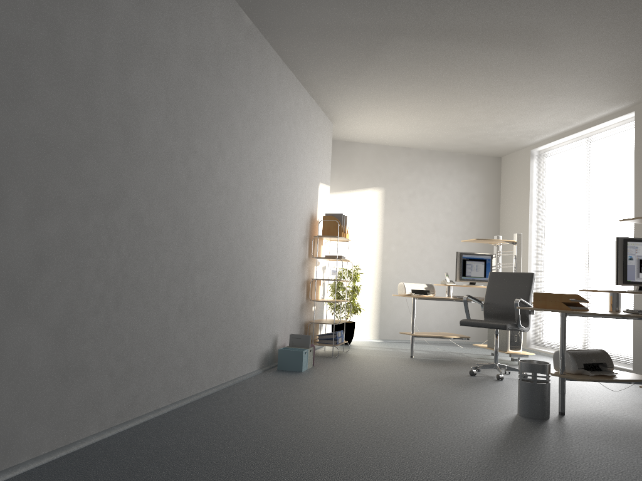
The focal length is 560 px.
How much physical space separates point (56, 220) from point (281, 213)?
3.17 m

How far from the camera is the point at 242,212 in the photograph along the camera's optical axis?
4.58 meters

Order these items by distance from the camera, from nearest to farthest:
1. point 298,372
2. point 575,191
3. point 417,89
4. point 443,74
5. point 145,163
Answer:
point 145,163, point 298,372, point 443,74, point 417,89, point 575,191

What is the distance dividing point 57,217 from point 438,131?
6023mm

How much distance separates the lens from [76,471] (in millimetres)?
2352

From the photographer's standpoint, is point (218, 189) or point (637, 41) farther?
point (637, 41)

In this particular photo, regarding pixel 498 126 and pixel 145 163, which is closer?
pixel 145 163

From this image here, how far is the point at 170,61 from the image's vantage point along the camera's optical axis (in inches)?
134

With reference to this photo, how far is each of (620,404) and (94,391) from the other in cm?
388

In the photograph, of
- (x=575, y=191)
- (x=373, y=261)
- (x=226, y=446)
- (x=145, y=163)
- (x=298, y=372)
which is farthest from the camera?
(x=373, y=261)

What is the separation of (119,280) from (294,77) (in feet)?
11.6

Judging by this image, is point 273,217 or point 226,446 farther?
point 273,217

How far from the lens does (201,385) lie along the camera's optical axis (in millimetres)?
3941

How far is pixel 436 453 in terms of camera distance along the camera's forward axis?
2858 mm

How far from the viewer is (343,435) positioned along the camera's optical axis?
3101mm

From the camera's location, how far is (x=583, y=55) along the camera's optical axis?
4.99 meters

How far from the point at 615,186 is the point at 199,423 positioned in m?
5.77

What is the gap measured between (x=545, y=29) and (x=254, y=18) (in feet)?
7.81

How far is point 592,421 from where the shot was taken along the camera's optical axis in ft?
12.3

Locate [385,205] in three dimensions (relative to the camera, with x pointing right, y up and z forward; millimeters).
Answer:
(980, 531, 8482)

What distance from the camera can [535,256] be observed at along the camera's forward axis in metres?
8.00

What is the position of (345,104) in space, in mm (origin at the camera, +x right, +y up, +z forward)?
(290, 1640, 6687)

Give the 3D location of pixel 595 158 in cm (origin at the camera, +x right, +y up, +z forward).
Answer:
(350, 105, 709)
